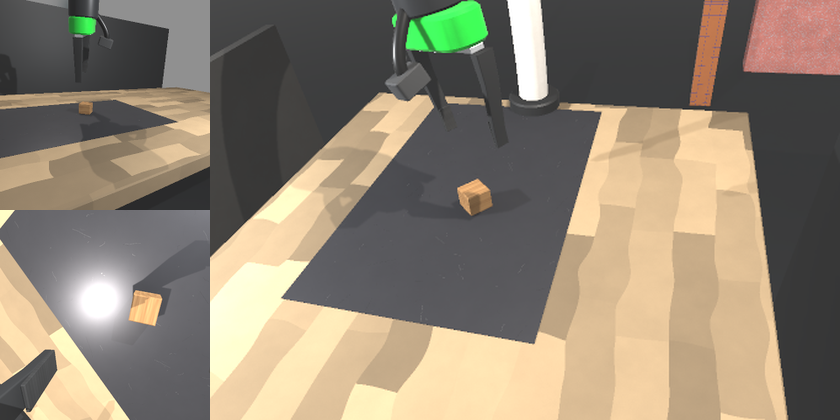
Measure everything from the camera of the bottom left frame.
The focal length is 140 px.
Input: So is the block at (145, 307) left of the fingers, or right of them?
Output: right
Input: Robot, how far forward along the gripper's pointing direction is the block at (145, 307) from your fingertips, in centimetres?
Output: 7.3 centimetres
